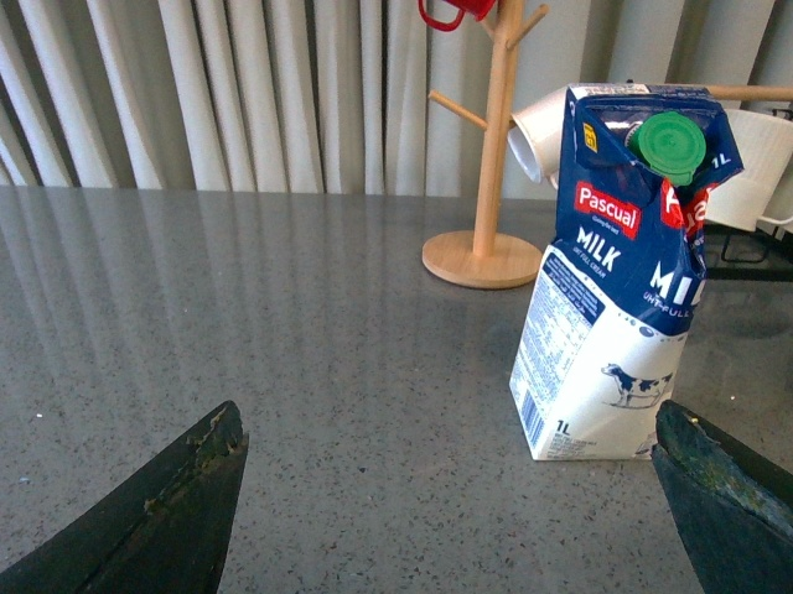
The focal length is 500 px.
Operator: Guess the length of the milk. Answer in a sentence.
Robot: I'd guess 19.8 cm.
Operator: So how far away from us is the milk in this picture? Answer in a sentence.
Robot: I'd say 23.1 cm.
